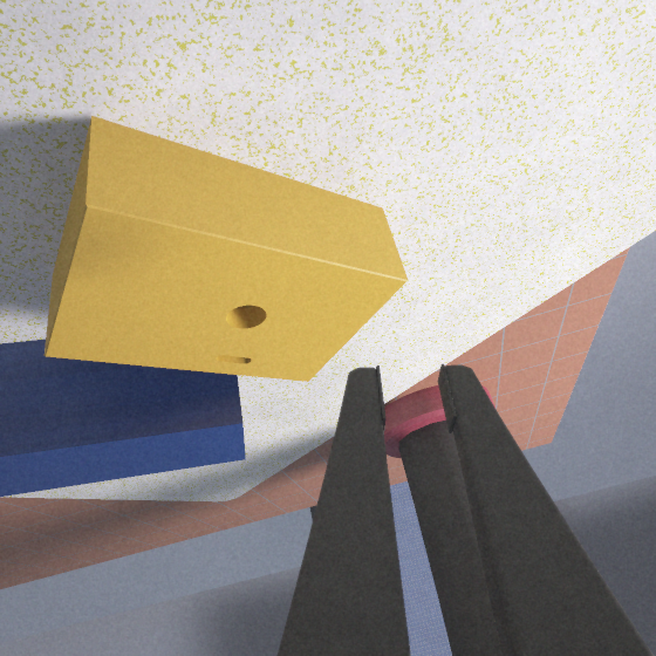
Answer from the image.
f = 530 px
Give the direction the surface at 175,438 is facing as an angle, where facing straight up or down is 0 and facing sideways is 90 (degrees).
1 deg
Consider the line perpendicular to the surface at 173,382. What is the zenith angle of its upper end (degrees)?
90 deg
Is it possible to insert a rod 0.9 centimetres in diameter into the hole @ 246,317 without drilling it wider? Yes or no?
yes
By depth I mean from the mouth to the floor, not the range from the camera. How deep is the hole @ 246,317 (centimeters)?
0.9 centimetres
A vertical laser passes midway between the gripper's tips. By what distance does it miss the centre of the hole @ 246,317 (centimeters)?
5.7 centimetres
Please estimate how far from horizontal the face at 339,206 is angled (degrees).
90 deg
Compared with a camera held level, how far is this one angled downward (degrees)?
32 deg
